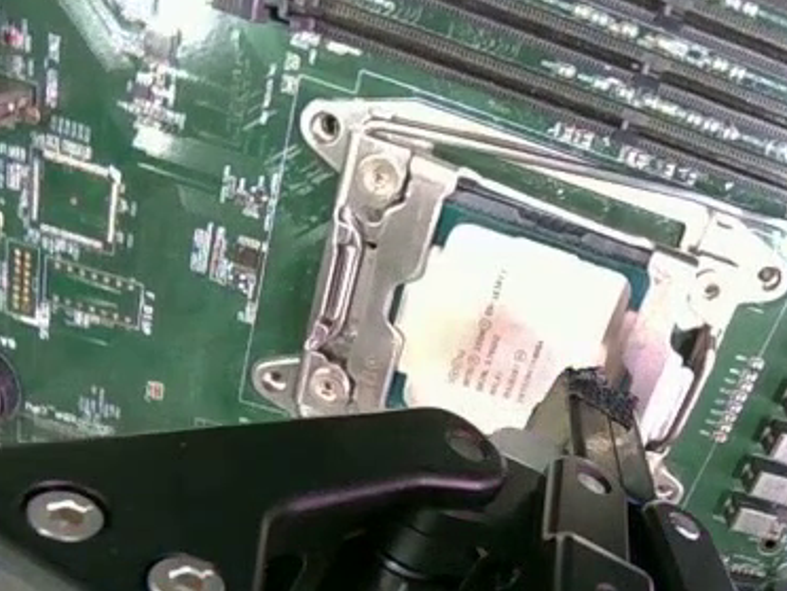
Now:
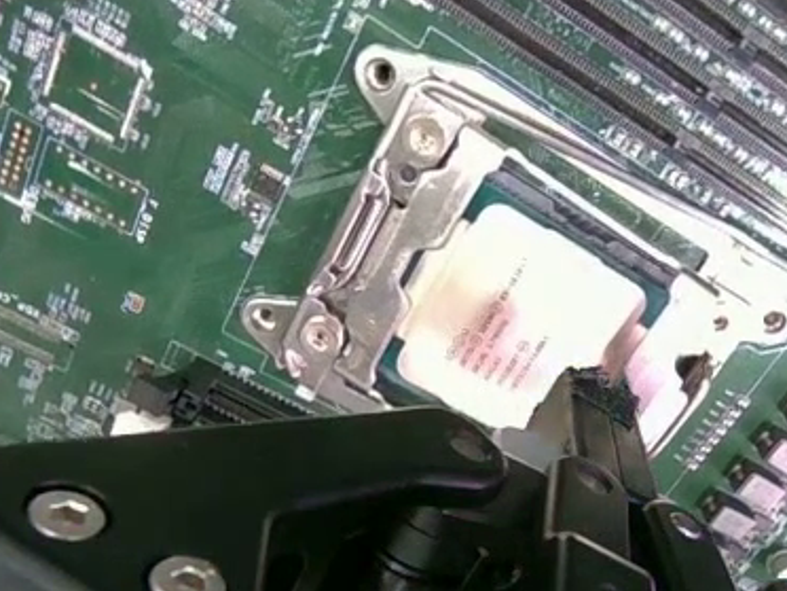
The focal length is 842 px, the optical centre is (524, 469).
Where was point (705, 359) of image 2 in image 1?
[706, 329]
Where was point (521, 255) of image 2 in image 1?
[498, 267]
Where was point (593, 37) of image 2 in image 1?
[518, 41]
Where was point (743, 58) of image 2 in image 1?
[671, 24]
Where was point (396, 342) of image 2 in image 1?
[398, 376]
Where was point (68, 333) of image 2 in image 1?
[104, 430]
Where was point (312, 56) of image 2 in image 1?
[259, 125]
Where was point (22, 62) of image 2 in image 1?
[8, 194]
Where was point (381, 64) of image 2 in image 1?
[324, 117]
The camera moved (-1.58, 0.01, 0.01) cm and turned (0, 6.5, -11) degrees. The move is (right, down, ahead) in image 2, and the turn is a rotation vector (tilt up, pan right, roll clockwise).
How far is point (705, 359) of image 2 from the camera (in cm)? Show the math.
In image 1: (706, 329)
Lens distortion: small
Without the rotation = (706, 329) rotated by (0, -6.5, 11) degrees = (631, 359)
Shift in x = 631 - 705 = -74 px
Pixels from centre = 631 - 524 = 107 px
Depth = (focal length × move right - pixels from centre × move ahead) / shift = (842 × (-1.58) - 107 × 0.01) / (-74) = (-1330.36 - 1.07) / (-74) = -1331.43 / (-74) = 18.0 cm
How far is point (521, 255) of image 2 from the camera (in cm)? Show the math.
In image 1: (498, 267)
Lens distortion: small
Without the rotation = (498, 267) rotated by (0, -6.5, 11) degrees = (442, 255)
Shift in x = 442 - 521 = -79 px
Pixels from centre = 442 - 524 = -82 px
Depth = (focal length × move right - pixels from centre × move ahead) / shift = (842 × (-1.58) - (-82) × 0.01) / (-79) = (-1330.36 - (-0.82)) / (-79) = -1329.54 / (-79) = 16.8 cm
